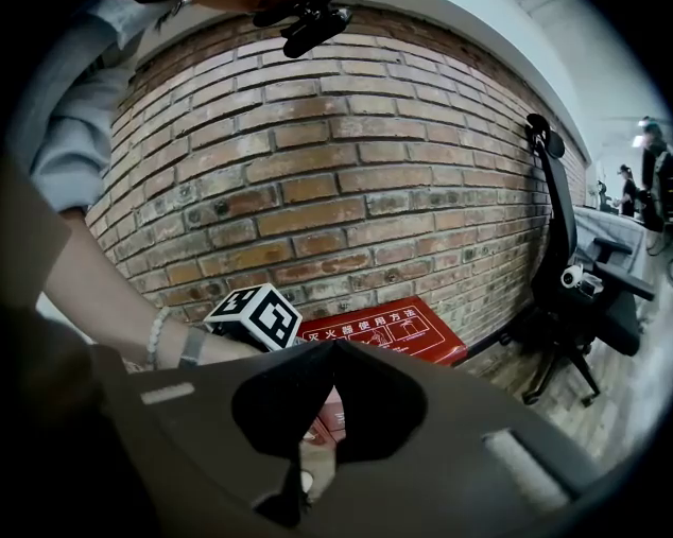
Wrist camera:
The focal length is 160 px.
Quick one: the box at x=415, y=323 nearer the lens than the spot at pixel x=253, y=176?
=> No
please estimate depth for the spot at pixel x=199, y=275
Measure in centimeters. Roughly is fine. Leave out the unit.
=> 33
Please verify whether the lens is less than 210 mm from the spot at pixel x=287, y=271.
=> No
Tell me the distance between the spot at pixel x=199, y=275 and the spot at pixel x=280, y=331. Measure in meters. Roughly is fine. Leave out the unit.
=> 0.34
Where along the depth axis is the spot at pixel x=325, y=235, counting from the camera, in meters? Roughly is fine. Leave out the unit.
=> 0.35
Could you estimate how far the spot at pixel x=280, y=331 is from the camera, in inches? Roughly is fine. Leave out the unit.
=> 7
